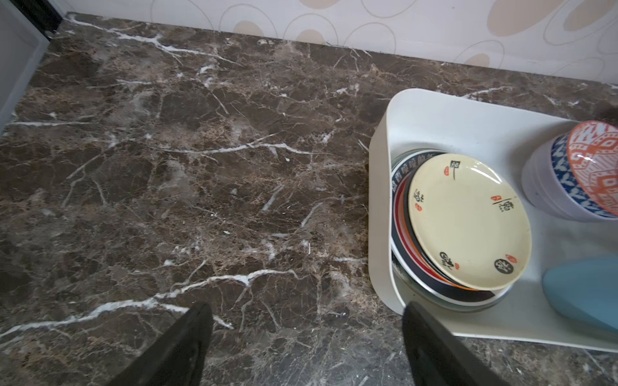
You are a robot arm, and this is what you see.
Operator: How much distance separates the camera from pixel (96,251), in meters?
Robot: 0.242 m
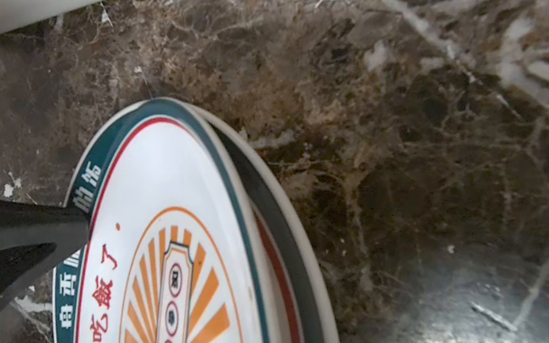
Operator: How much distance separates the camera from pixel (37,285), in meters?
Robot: 0.267 m
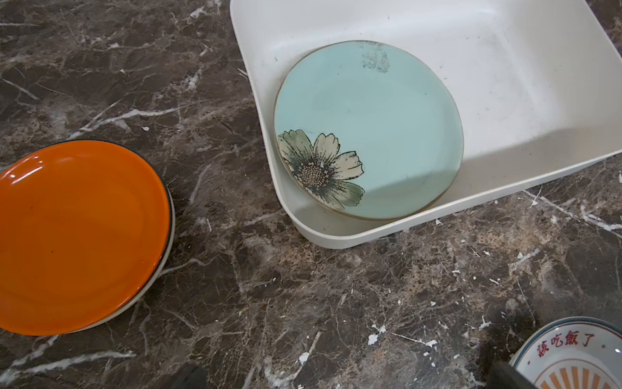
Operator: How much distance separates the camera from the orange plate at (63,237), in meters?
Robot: 0.270 m
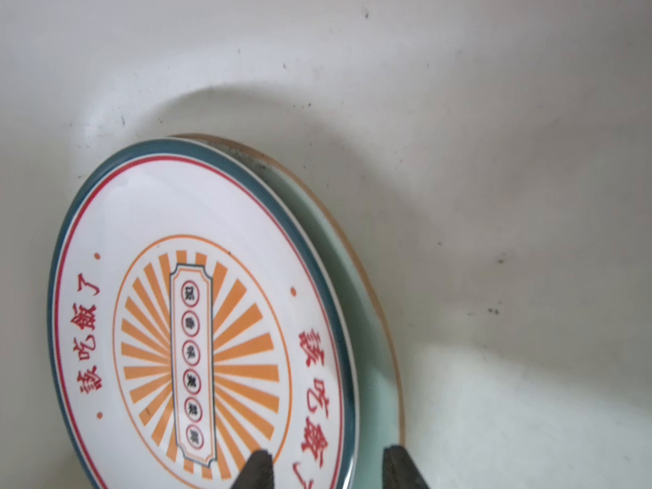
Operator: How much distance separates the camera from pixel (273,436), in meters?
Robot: 0.130 m
